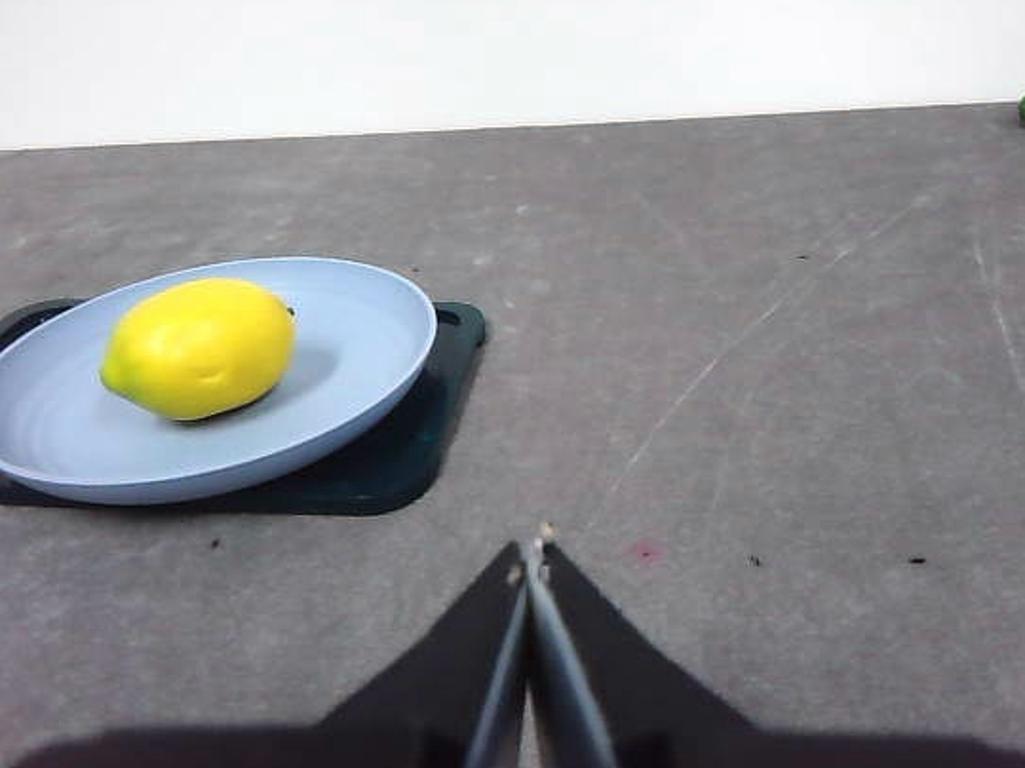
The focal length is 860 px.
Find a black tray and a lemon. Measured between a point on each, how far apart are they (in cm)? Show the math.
Black tray: at (386, 468), depth ≈ 34.0 cm
Lemon: at (200, 348), depth ≈ 34.1 cm
Difference across the image ≈ 8.8 cm
Depth difference = 34.1 - 34.0 = 0.1 cm
Straight-line distance = √(difference across the image² + depth difference²) = √(8.8² + 0.1²) = 8.8 cm
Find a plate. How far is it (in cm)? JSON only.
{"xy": [40, 419], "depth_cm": 37.4}
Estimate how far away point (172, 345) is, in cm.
33.8
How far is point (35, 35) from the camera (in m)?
0.729
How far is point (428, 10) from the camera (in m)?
0.695
